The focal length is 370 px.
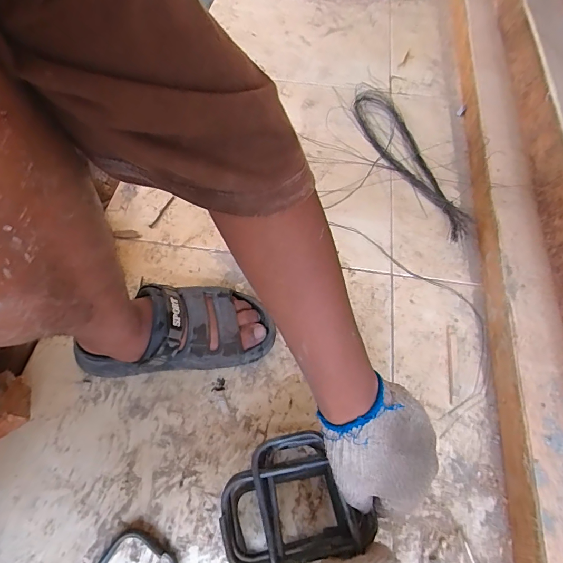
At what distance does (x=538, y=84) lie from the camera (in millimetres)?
657

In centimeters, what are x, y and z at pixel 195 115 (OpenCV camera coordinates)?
(-4.3, -8.4, 18.9)

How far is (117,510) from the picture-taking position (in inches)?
16.86

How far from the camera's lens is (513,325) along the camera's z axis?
19.19 inches

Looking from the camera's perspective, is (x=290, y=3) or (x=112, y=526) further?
(x=290, y=3)

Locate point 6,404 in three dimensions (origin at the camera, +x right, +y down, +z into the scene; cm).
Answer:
(-32.1, 14.3, 43.8)

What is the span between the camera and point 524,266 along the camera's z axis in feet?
1.750

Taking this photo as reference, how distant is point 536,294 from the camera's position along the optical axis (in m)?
0.508

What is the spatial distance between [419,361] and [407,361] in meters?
0.017

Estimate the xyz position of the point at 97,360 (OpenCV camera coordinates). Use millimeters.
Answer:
(-239, 102, 486)

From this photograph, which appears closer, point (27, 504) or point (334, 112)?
point (27, 504)

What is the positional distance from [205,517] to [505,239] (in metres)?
0.548

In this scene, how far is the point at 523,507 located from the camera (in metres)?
0.405

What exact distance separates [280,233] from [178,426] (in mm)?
339

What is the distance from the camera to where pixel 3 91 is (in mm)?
139

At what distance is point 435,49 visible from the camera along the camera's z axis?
0.941m

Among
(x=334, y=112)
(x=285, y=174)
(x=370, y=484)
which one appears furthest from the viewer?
(x=334, y=112)

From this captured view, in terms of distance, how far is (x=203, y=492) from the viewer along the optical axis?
439mm

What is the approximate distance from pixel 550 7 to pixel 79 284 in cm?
115.3

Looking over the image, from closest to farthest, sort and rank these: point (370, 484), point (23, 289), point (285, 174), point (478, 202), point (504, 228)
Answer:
point (23, 289)
point (285, 174)
point (370, 484)
point (504, 228)
point (478, 202)

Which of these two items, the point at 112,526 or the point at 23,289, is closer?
the point at 23,289

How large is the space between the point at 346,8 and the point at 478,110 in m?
0.527

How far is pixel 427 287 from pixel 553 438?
25.3 centimetres
